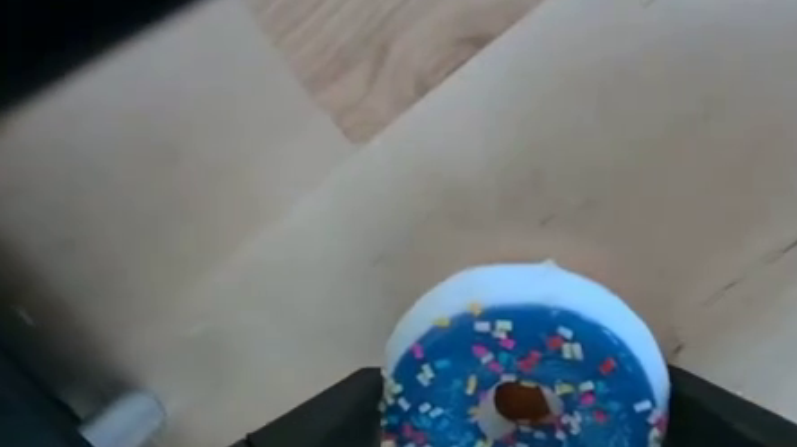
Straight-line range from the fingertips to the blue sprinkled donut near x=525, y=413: 0.7 cm.
